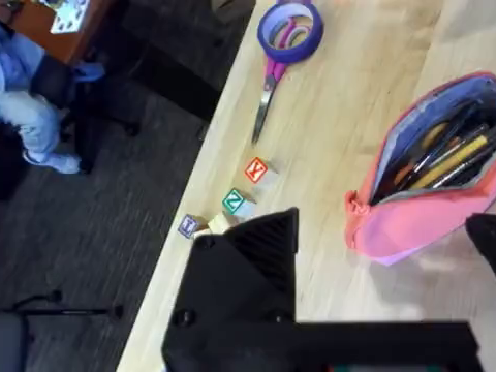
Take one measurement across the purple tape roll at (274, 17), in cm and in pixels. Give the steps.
True size ≈ 9.9 cm
Edge pixels: (257, 33), (322, 33)
Apparent size = 322 - 257 = 65 px
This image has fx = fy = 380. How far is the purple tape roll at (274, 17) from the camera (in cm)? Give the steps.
Depth = focal length · true size / apparent size = 380 · 9.9 / 65 = 57.9 cm
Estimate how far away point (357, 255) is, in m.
0.460
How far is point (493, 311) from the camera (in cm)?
38.1
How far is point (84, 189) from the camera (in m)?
2.246
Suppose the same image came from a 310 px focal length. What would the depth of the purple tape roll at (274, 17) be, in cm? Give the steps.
Depth = focal length · true size / apparent size = 310 · 9.9 / 65 = 47.2 cm
